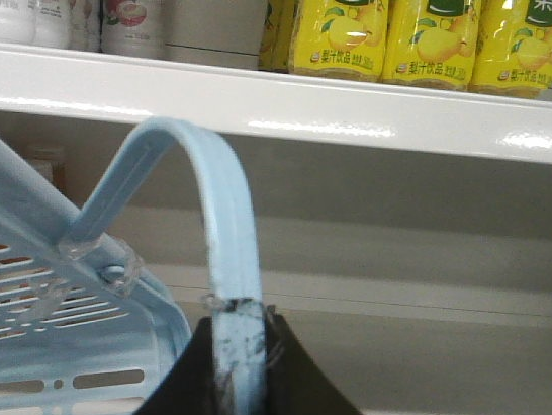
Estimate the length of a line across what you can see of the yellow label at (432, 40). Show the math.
Real size ≈ 5.4 cm
Edges: (389, 36), (474, 45)
Size in the image = √((474 - 389)² + (45 - 36)²) = 85 px
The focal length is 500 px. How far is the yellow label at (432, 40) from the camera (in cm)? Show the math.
Depth = focal length × real size / size in the image = 500 × 5.4 / 85 = 31.8 cm
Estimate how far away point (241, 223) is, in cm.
9.7
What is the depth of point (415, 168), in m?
0.628
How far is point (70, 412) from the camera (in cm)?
30.2
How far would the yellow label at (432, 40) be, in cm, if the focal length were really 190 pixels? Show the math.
Depth = focal length × real size / size in the image = 190 × 5.4 / 85 = 12.1 cm
